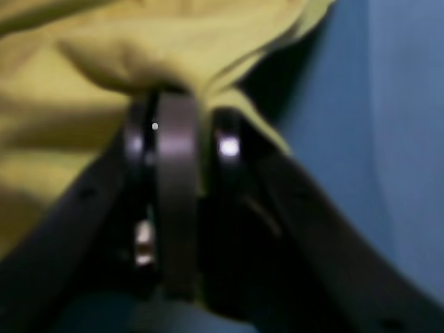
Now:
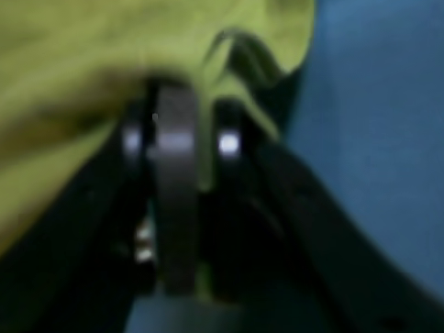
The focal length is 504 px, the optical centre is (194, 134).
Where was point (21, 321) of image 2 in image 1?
on the gripper
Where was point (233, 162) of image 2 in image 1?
on the gripper
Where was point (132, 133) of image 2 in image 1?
on the gripper
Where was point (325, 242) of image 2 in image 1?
on the gripper
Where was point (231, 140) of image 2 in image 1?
on the gripper
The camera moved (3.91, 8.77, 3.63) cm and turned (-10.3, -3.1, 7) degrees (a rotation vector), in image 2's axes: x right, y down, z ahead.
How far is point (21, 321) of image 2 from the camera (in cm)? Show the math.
Same point in image 1: it moves with the camera, so can't triangulate
Estimated depth ≈ 5.7 cm
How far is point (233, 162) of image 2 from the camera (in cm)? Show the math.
Same point in image 1: it moves with the camera, so can't triangulate
Estimated depth ≈ 9.2 cm
